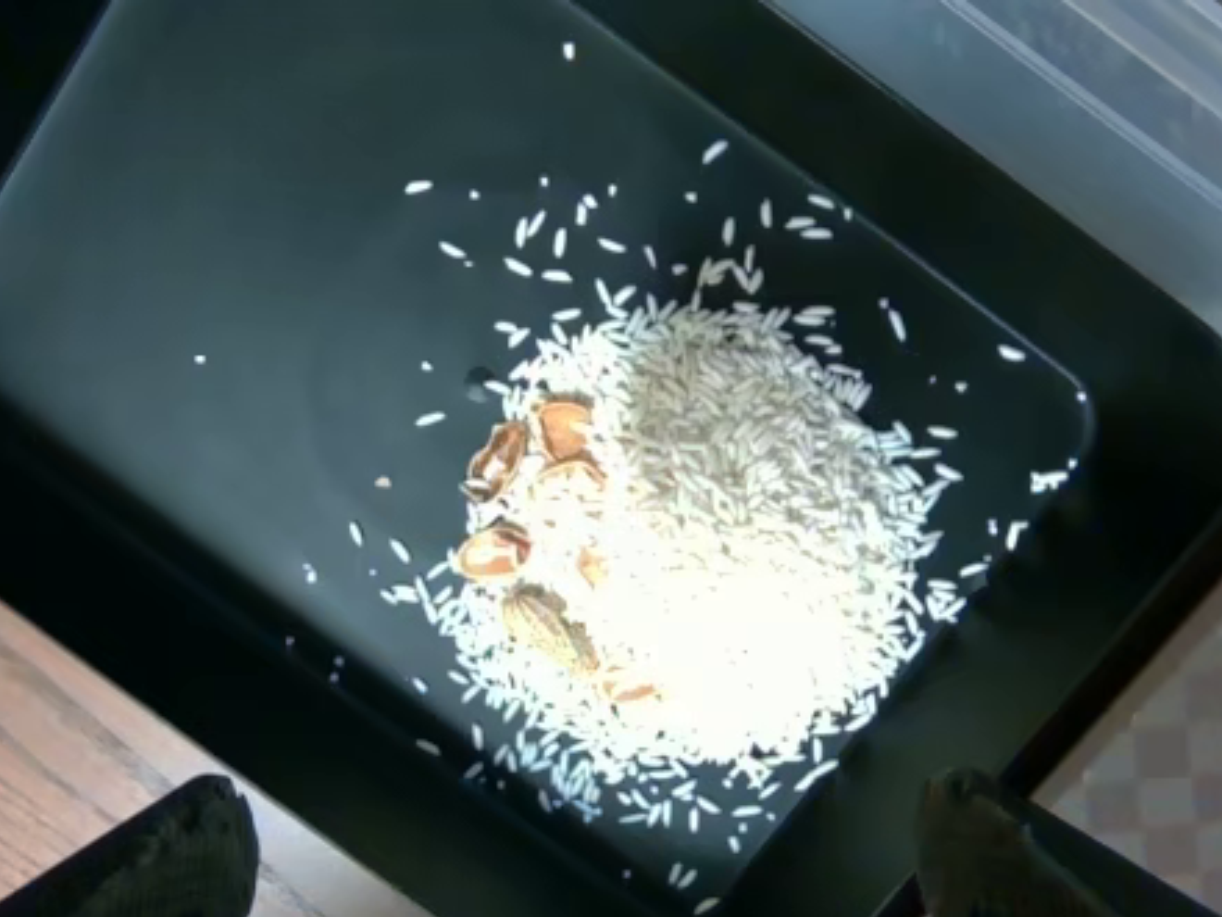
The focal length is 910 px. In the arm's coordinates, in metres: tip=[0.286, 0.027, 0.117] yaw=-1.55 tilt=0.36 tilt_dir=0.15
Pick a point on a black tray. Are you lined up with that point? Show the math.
Black tray: at (134, 482)
Where the gripper would land: (597, 595)
Offset right in the image ≈ -0.117 m
Offset up in the image ≈ 0.024 m
Image right, in the arm's axes = (cos(yaw), sin(yaw)) = (cos(-1.55), sin(-1.55)) = (0.021, -1.000)
Image up, in the arm's axes = (-sin(yaw), cos(yaw)) = (1.000, 0.021)
Move = offset right * image right + offset up * image up = -0.117 * (0.021, -1.000) + 0.024 * (1.000, 0.021) = (0.022, 0.118) m
Target = tip + move = (0.286, 0.027) + (0.022, 0.118) = (0.308, 0.145) m
Length of the move = sqrt(0.022^2 + 0.118^2) = 0.120 m
Lined up (within 0.02 m)? 0.120 >= 0.02, so no
